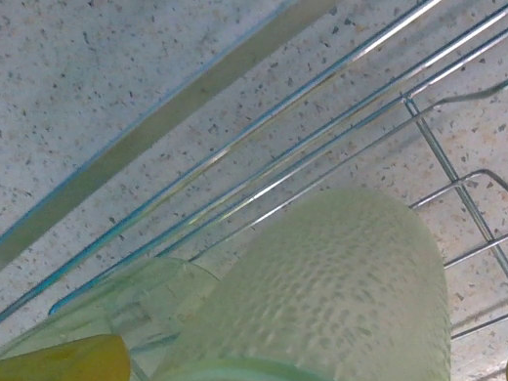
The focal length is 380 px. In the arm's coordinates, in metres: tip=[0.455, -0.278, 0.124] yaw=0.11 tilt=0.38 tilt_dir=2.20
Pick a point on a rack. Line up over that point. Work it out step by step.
Rack: pixel (456, 180)
Where the gripper would land: (356, 256)
Error right in the image ≈ 0.047 m
Error up in the image ≈ 0.039 m
Image right, in the arm's axes = (cos(yaw), sin(yaw)) = (cos(0.11), sin(0.11)) = (0.994, 0.110)
Image up, in the arm's axes = (-sin(yaw), cos(yaw)) = (-0.110, 0.994)
Move = error right × image right + error up × image up = 0.047 × (0.994, 0.110) + 0.039 × (-0.110, 0.994) = (0.042, 0.044) m
New position = tip + move = (0.455, -0.278) + (0.042, 0.044) = (0.497, -0.234) m
Distance to move = √(0.042² + 0.044²) = 0.061 m
Lined up before the move (within 0.02 m)? 0.061 ≥ 0.02, so no
